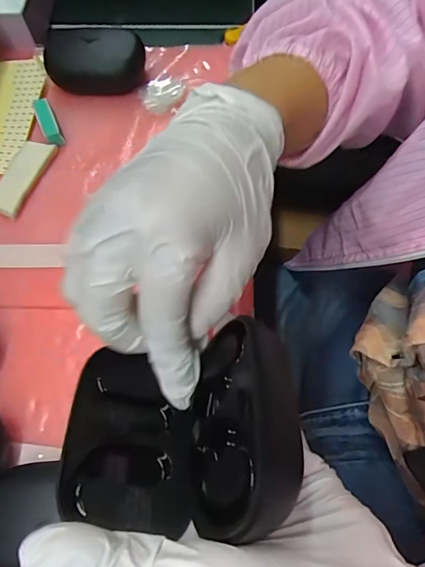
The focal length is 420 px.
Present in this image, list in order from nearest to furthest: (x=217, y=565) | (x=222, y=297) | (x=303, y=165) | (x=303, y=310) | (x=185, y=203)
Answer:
(x=217, y=565) → (x=185, y=203) → (x=222, y=297) → (x=303, y=165) → (x=303, y=310)

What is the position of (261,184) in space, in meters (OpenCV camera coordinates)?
(0.022, -0.045, 0.187)

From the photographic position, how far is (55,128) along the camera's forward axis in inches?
13.45

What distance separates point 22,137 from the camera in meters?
0.35

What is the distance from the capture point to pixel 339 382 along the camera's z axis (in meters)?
0.34

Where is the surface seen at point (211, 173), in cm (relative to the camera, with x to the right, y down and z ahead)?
(-0.1, -4.5, 17.1)

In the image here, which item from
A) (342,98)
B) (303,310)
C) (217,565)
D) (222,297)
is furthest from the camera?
(303,310)

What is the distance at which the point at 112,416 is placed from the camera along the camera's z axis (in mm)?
187

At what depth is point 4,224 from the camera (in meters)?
0.32

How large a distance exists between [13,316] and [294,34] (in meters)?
0.26

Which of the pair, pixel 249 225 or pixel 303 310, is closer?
pixel 249 225

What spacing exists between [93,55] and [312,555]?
0.38m

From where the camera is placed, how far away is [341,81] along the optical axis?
0.766ft

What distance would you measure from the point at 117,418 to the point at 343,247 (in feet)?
0.72

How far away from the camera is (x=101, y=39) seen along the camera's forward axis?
34.8 centimetres

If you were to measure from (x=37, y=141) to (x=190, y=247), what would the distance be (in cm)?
25.3

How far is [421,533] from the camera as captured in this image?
11.00 inches

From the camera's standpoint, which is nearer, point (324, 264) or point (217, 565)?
point (217, 565)

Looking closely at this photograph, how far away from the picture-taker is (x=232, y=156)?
17.9cm

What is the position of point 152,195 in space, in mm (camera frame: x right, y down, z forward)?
(-24, -35, 165)

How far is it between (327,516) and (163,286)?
10.8 cm

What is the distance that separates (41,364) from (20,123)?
0.692 feet
